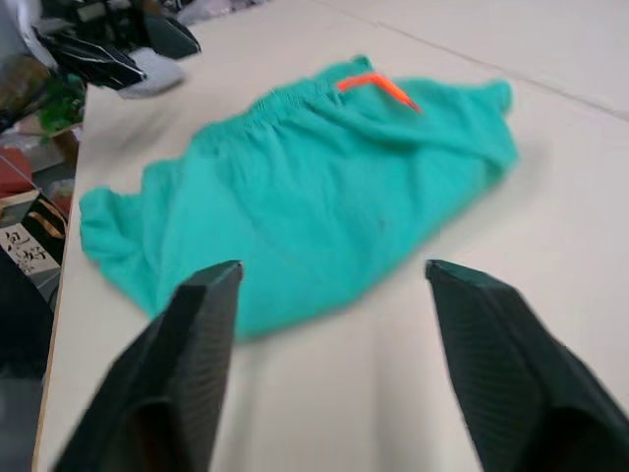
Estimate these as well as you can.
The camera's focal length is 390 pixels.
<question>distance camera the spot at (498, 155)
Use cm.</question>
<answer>21.9 cm or so.</answer>
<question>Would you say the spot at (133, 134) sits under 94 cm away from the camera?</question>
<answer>Yes</answer>
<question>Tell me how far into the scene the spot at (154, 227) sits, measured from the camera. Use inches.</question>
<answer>Around 9.7 in.</answer>
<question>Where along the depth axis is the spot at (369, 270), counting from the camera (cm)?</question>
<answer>Approximately 18.9 cm.</answer>
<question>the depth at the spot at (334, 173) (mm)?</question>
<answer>I'd estimate 246 mm.</answer>
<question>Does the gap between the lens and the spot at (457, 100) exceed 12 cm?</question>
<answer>Yes</answer>
